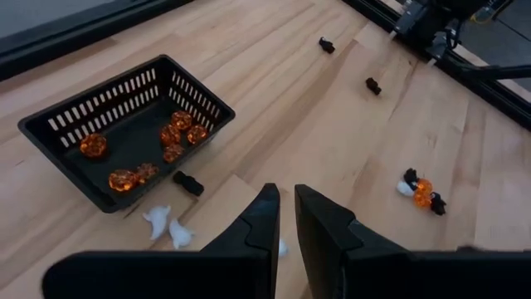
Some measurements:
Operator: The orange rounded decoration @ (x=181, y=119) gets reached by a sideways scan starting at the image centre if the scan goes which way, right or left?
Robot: left
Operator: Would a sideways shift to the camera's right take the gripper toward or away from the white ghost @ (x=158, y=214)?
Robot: away from
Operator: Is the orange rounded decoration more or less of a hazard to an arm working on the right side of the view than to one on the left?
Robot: less
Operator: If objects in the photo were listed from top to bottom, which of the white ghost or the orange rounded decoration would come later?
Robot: the white ghost
